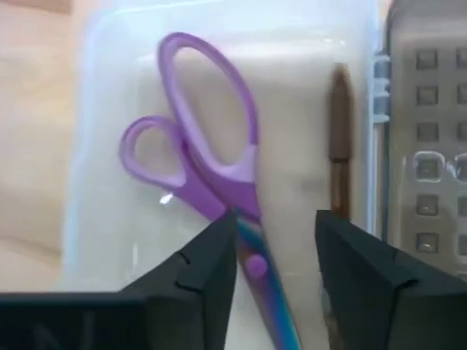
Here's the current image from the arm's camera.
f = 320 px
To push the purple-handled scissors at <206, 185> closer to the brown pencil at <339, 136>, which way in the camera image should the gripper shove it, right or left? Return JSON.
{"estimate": "right"}

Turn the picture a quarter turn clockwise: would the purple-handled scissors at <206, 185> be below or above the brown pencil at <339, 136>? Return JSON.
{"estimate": "above"}

